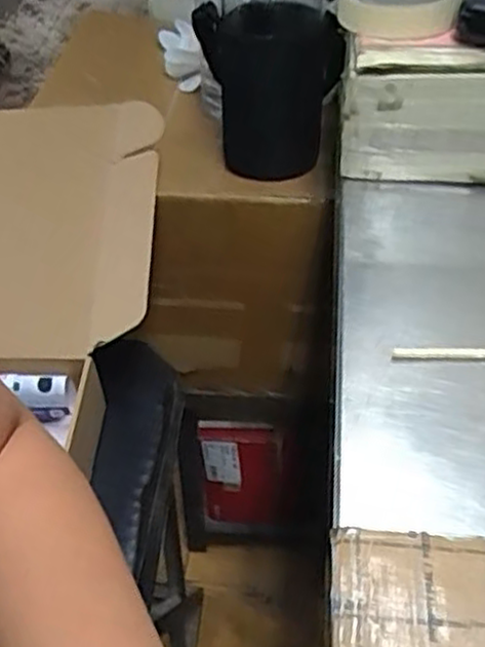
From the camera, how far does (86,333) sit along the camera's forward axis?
2.042ft

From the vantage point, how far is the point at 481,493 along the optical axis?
36.3 centimetres

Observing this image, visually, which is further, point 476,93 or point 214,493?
point 214,493

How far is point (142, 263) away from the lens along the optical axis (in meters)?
0.627

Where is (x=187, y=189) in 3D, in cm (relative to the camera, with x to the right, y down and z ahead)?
(-5.3, -12.6, 70.3)

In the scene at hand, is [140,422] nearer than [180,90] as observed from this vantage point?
Yes

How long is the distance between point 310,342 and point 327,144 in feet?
0.682

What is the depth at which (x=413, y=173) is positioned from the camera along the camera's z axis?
543 millimetres

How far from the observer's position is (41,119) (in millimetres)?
759

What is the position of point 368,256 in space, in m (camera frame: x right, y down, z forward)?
(0.101, -0.054, 0.609)

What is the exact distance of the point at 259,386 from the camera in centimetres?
89.2

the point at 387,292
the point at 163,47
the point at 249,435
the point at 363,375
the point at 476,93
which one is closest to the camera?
the point at 363,375

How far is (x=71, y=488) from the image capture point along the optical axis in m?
0.304

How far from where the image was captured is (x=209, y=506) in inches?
43.74

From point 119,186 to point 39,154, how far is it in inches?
4.11

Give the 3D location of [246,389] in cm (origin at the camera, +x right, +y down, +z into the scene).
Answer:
(0.5, 8.1, 90.3)

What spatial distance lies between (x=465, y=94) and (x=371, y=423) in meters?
0.239

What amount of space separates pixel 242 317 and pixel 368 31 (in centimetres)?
34.9

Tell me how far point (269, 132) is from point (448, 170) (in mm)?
211

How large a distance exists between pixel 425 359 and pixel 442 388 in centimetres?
2.1

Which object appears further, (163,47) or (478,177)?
(163,47)

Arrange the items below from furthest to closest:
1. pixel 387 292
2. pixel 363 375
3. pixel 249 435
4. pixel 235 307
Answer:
pixel 249 435, pixel 235 307, pixel 387 292, pixel 363 375

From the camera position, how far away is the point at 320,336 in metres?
0.804
